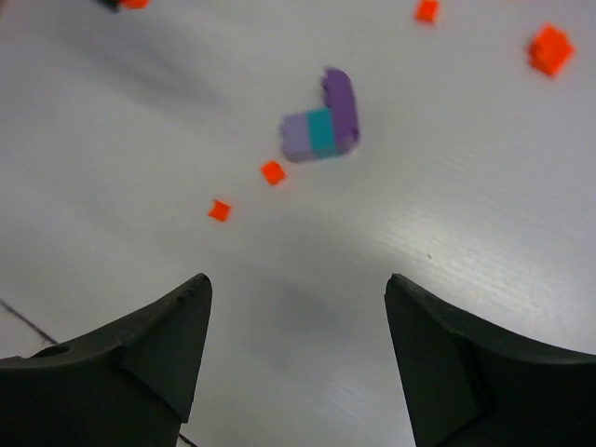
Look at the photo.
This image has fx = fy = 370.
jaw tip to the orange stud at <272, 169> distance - 175 mm
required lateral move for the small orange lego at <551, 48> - right
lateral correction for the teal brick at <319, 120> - 17 mm to the right
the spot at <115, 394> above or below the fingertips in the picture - below
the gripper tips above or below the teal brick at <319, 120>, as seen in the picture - below
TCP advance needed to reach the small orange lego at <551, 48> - 189 mm
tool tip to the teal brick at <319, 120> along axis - 168 mm
